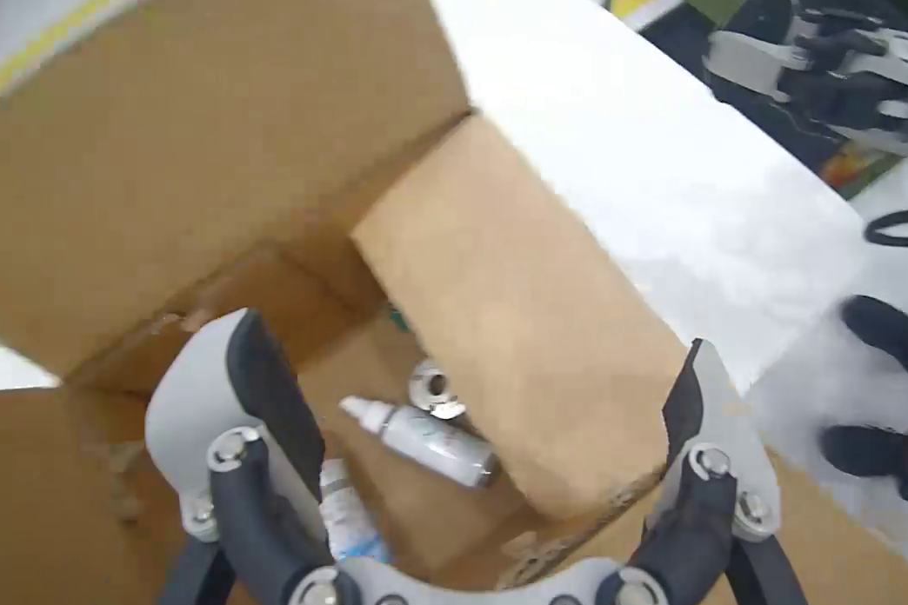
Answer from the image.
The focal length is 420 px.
Operator: Check whether the width of the spray bottle is under 7.6cm.
Robot: yep
Operator: Which one's further back, the box or the spray bottle?
Robot: the spray bottle
